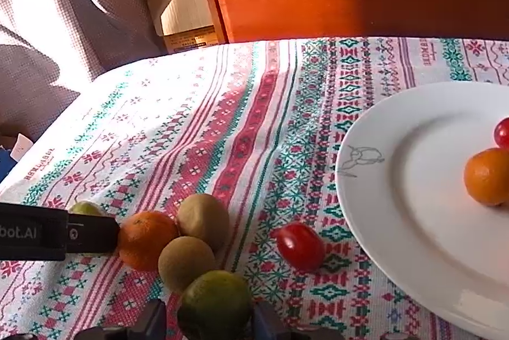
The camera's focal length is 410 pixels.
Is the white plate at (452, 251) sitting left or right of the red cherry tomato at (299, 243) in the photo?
right
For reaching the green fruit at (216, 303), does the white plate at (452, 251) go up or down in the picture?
down
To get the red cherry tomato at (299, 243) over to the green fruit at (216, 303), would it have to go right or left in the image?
left
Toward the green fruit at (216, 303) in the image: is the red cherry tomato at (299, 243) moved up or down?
down
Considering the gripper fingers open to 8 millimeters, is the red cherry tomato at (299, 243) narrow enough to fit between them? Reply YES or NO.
NO
